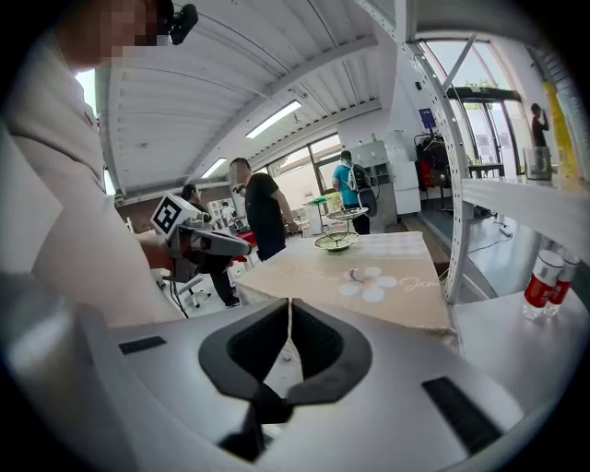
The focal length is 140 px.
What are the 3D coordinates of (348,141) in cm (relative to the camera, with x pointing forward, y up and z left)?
(282.7, 213.7, -132.5)

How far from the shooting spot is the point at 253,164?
14.923 ft

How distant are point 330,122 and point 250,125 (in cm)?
193.2

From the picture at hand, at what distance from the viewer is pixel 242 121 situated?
2.060 m

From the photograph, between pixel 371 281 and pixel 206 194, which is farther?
pixel 206 194

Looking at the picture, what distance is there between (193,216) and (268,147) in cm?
464.8

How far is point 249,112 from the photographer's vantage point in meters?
1.896

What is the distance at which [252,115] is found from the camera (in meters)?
2.018

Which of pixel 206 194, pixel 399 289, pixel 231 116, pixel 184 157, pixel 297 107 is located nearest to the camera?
pixel 399 289

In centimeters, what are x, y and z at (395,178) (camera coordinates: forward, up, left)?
(232.3, 107.2, -204.2)

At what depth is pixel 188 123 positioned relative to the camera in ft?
5.677

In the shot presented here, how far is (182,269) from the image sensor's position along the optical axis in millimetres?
214

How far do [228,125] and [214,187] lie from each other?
10.253ft

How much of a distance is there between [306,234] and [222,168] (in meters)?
3.733

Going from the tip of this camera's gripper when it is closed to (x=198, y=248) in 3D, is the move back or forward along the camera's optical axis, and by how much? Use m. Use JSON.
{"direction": "forward", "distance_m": 0.110}

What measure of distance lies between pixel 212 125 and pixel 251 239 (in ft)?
7.919

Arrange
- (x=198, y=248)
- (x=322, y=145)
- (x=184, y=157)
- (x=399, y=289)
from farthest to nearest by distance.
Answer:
(x=322, y=145) > (x=184, y=157) > (x=399, y=289) > (x=198, y=248)

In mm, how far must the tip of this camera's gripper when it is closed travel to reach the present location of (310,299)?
351

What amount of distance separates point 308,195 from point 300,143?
1569 mm

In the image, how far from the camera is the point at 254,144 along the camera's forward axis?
3.545 m

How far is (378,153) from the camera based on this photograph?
2418 millimetres

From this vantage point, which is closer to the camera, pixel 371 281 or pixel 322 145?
pixel 371 281

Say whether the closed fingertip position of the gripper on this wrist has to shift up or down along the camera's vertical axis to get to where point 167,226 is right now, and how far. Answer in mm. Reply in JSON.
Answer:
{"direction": "up", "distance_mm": 63}

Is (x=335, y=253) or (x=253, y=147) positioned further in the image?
(x=253, y=147)

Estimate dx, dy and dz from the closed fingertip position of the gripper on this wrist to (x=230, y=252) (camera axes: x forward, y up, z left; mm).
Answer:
(117, 19, 98)

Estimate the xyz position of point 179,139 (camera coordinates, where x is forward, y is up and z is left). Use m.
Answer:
(2.016, 1.847, 2.266)

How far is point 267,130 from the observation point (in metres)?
2.996
